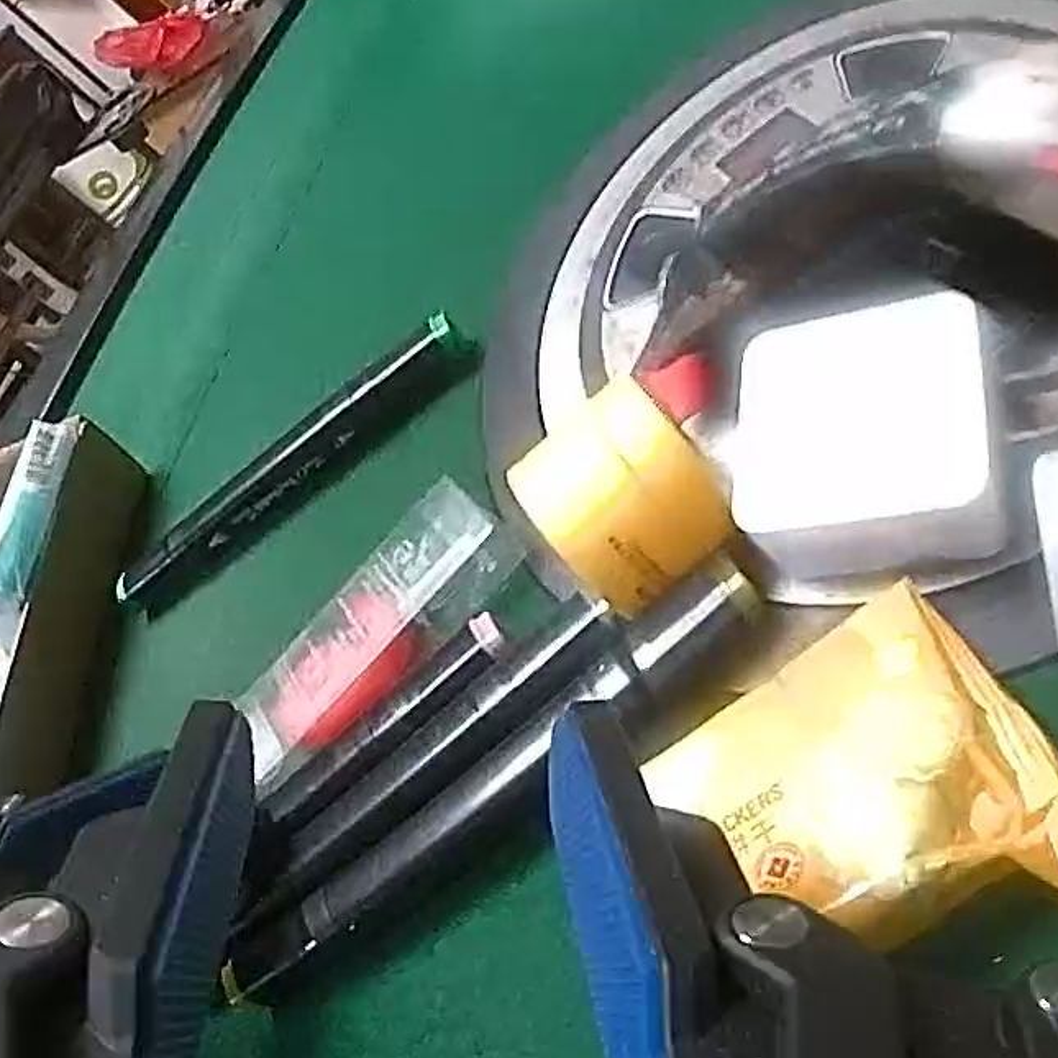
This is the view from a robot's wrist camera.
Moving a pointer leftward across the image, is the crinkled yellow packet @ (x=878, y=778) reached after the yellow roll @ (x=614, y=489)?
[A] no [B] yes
[A] no
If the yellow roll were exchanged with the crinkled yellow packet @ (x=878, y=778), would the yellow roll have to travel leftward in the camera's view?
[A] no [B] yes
[A] no
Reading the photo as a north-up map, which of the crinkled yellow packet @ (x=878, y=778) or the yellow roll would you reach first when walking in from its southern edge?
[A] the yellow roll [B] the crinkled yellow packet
[B] the crinkled yellow packet
